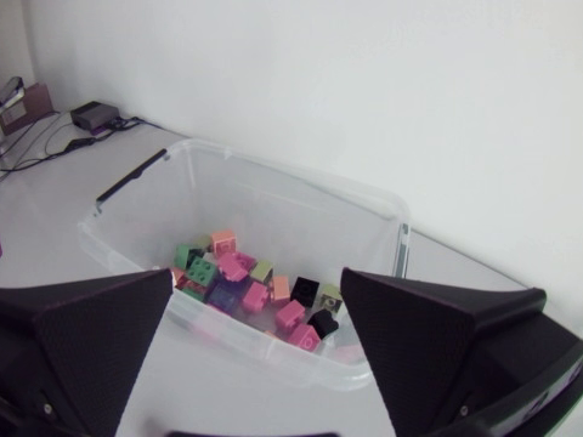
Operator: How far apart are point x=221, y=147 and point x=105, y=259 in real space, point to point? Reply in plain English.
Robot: Around 18.4 centimeters, point to point.
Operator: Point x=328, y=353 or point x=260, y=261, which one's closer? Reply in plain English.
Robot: Point x=328, y=353 is closer.
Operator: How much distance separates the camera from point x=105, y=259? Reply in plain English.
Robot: I'd say 19.1 centimeters.
